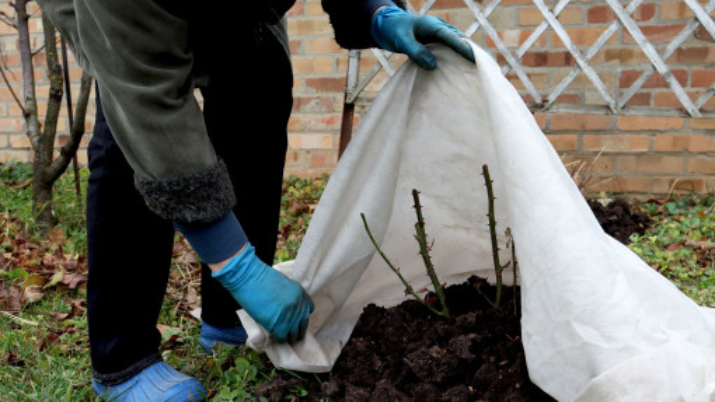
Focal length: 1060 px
Which one is more distant from the lens: the blue shoe cover at column 220, row 336 or the red brick at column 649, row 123?
red brick
How far does the camera sit from the fur-trimmed cuff? Use meters. Number only.
1.67
Okay, and how long is the red brick at column 649, row 123? Use meters. Number only.
0.20
